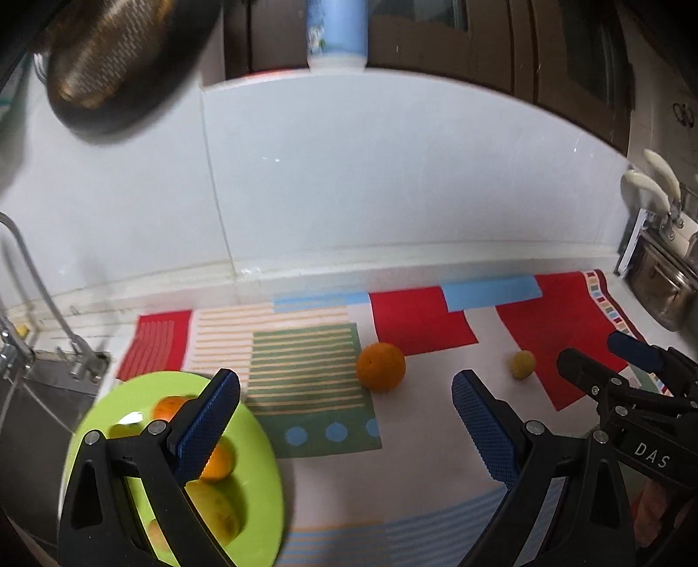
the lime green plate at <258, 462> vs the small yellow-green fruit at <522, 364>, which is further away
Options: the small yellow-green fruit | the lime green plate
the small yellow-green fruit

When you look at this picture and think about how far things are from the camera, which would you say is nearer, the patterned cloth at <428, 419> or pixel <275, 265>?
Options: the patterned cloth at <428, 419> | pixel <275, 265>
the patterned cloth at <428, 419>

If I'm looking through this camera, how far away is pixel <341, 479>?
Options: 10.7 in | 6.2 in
6.2 in

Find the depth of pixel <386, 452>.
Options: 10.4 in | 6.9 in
6.9 in

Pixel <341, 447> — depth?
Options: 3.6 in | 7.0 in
7.0 in

